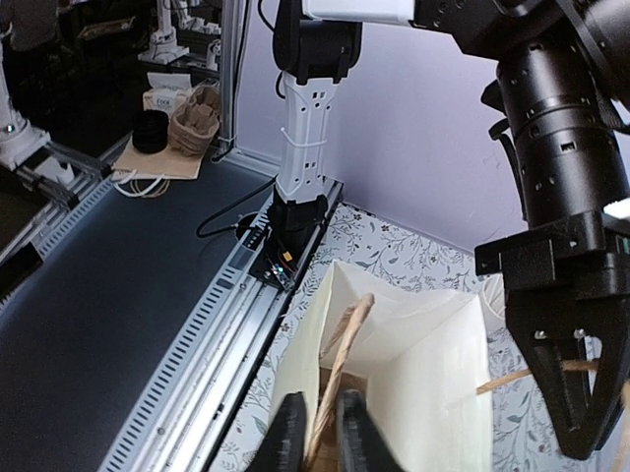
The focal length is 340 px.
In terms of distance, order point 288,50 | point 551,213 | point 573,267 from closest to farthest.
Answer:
point 573,267
point 551,213
point 288,50

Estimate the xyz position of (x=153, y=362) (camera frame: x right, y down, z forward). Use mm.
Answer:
(-248, 196, 444)

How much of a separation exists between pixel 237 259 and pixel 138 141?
0.41m

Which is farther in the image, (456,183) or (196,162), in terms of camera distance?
(196,162)

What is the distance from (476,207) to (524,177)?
1.994 ft

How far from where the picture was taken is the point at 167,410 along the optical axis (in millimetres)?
402

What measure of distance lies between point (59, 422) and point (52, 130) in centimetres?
267.7

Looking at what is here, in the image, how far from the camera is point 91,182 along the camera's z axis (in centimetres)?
65.0

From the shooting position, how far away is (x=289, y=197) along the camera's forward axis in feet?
1.59

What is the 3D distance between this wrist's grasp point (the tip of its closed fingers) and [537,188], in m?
0.12

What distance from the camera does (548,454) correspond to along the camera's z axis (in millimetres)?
415

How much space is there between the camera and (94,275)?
1.681 feet

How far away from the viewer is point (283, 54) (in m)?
0.35

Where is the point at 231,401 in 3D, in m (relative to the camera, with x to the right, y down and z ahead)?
(-0.122, 0.242, 0.432)

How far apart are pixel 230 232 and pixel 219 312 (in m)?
0.17

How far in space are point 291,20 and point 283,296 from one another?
421 mm

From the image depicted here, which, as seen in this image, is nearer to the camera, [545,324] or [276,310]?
[545,324]

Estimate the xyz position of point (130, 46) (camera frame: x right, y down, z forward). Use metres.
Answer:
(-1.977, -1.990, 2.805)

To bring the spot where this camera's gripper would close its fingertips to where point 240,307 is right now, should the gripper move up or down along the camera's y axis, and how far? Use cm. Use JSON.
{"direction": "down", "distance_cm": 6.9}

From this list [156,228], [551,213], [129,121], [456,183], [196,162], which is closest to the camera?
[551,213]

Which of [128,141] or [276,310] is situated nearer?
[276,310]

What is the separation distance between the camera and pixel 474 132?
57.2cm

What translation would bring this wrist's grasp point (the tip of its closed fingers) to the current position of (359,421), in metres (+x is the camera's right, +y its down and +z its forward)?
(0.009, -0.006, -0.020)

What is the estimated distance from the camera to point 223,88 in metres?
0.67

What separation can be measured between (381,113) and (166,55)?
0.93 m

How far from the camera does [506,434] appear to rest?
1.452ft

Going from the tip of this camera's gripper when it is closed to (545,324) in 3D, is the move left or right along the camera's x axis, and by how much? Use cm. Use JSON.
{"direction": "right", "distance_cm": 9.3}
